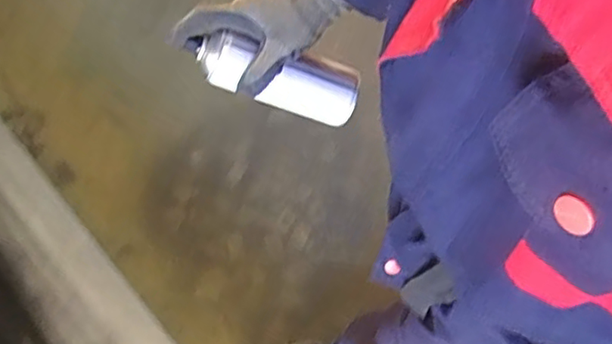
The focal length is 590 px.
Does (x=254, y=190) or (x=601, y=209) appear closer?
(x=601, y=209)

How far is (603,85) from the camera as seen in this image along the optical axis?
0.20 meters

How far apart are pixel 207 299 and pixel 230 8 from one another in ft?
3.17

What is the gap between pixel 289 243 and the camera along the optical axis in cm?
146.5

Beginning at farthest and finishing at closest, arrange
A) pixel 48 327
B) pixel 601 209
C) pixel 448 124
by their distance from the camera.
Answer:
pixel 48 327 → pixel 448 124 → pixel 601 209

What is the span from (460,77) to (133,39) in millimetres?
1752

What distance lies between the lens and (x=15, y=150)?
5.636 feet

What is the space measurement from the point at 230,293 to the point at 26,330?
1.474 ft

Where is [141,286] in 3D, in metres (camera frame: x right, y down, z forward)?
(-0.395, 0.276, 1.407)

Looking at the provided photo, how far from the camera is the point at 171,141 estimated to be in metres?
1.67

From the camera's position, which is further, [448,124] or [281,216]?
[281,216]

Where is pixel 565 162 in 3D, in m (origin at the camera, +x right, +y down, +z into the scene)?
(0.094, -0.003, 0.211)

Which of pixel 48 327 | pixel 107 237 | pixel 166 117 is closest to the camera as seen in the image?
pixel 48 327

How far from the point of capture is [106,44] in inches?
73.62

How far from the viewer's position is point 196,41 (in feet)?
1.95

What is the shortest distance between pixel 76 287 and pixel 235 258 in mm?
373

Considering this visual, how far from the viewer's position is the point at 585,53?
206 mm

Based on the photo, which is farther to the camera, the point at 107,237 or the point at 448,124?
the point at 107,237

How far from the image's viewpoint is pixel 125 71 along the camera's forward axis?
1826 mm

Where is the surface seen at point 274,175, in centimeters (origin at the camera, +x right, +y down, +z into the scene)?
(-8.1, 1.0, 154.2)

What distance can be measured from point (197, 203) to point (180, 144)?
0.22 metres

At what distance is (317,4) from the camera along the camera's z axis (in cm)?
56.0

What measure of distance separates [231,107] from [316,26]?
3.477 feet
